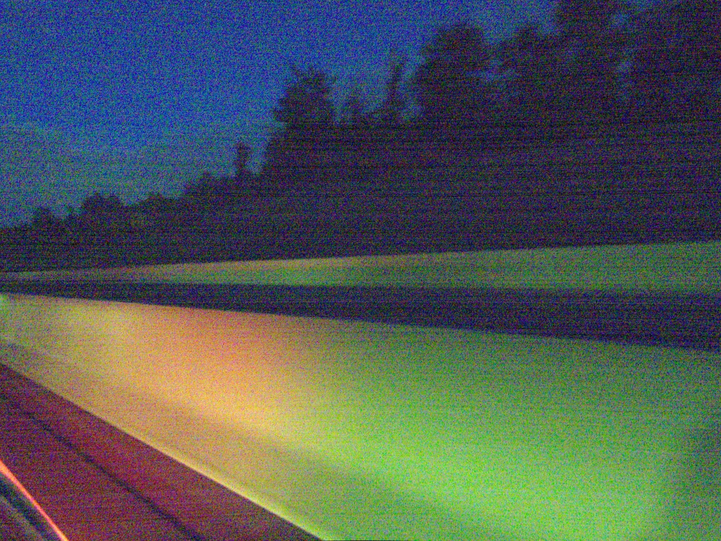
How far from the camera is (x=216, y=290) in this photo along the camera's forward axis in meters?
6.72

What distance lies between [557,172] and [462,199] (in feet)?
22.7

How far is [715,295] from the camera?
9.56 ft

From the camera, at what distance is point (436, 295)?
428 cm

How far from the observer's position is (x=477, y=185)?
35669 millimetres

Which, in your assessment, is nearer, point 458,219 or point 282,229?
point 458,219

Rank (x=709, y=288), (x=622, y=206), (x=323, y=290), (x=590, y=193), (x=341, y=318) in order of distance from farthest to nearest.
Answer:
(x=590, y=193) > (x=622, y=206) > (x=323, y=290) > (x=341, y=318) > (x=709, y=288)

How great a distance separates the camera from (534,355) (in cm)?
198

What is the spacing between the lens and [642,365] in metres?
1.71

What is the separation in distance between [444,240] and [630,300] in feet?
90.5

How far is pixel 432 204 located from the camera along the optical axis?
36.2 m

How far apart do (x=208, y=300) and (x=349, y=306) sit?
8.65ft

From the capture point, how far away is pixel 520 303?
12.4 feet

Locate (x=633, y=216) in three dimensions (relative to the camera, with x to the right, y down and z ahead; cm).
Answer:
(1442, -276, 2352)

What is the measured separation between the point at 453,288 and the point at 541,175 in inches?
1242

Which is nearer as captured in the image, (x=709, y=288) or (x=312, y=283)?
(x=709, y=288)

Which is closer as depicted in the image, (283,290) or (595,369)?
(595,369)

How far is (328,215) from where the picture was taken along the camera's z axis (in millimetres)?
44744

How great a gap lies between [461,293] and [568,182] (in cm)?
2959

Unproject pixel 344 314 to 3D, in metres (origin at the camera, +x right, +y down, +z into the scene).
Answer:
(-0.18, 0.46, 4.96)

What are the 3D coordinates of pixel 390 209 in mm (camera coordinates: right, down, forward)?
(2591, -5170, 39053)

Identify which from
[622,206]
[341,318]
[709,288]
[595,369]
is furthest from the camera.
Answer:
[622,206]

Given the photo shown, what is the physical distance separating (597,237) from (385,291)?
22.1m
